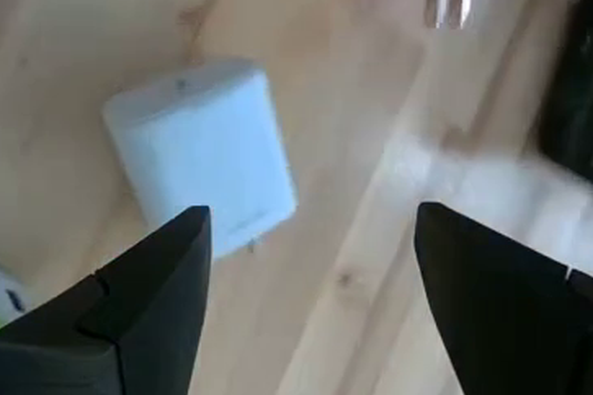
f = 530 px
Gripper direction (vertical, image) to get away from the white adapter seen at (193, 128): down.
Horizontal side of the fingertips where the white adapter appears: left
